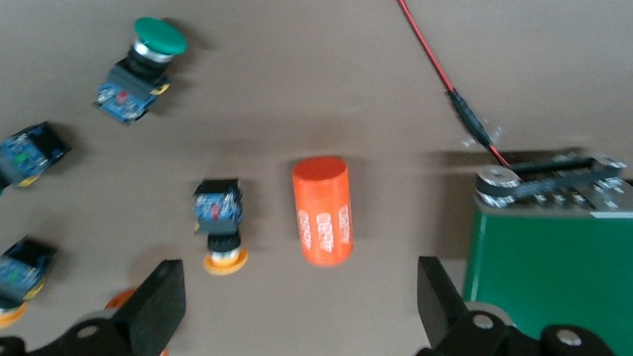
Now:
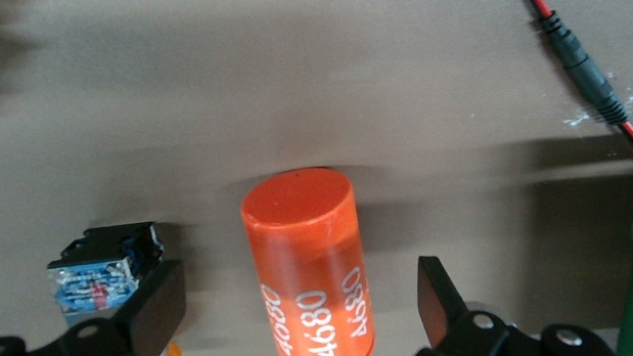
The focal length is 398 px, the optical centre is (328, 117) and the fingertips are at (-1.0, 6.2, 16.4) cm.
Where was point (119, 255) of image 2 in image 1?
[228, 190]
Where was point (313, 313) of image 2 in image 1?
[323, 226]
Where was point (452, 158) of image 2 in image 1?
[401, 157]
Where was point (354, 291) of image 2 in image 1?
[344, 219]
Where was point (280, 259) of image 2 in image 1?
[310, 197]
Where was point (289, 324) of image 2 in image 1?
[312, 231]
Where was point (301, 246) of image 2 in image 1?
[321, 192]
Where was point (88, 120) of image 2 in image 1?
[214, 122]
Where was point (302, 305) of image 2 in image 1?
[318, 221]
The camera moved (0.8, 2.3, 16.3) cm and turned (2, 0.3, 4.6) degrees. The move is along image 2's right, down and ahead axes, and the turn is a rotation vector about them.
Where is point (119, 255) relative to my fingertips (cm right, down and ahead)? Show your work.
Same point in image 1: (228, 190)
Lens distortion: small
With the camera's turn undone = (228, 190) rotated by (-2, -0.3, -4.6) degrees = (232, 213)
Disparity in x = 232 − 119 = 113 px
Pixels from centre = 232 − 328 = -96 px
Depth = (focal length × move right − pixels from centre × move ahead) ÷ disparity = (398 × 0.8 − (-96) × 16.3) ÷ 113 = (318.4 − (-1564.8)) ÷ 113 = 1883.2 ÷ 113 = 16.7 cm
Right of the camera = (x − centre x) × depth ÷ focal length = (119 − 328) × 16.7 ÷ 398 = -8.8 cm
Down from the camera = (y − centre y) × depth ÷ focal length = (255 − 117) × 16.7 ÷ 398 = 5.8 cm
Offset = (right, down, depth) − fingertips = (-8.8, 5.8, 16.7) − (-1.0, 6.2, 16.4) = (-7.8, -0.4, 0.3) cm
Is that point where the fingertips would close? no
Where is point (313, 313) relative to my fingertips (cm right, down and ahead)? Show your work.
Same point in image 1: (323, 226)
Lens distortion: small
With the camera's turn undone = (323, 226) rotated by (-2, -0.3, -4.6) degrees = (330, 241)
Disparity in y = 241 − 313 = -72 px
Pixels from centre = 241 − 117 = 124 px
Depth = (focal length × move down − pixels from centre × move ahead) ÷ disparity = (398 × 2.3 − 124 × 16.3) ÷ (-72) = (915.4 − 2021.2) ÷ (-72) = -1105.8 ÷ (-72) = 15.4 cm
Right of the camera = (x − centre x) × depth ÷ focal length = (313 − 328) × 15.4 ÷ 398 = -0.6 cm
Down from the camera = (y − centre y) × depth ÷ focal length = (313 − 117) × 15.4 ÷ 398 = 7.6 cm
Offset = (right, down, depth) − fingertips = (-0.6, 7.6, 15.4) − (-1.0, 6.2, 16.4) = (0.4, 1.4, -1.0) cm
Is that point where the fingertips would close? maybe
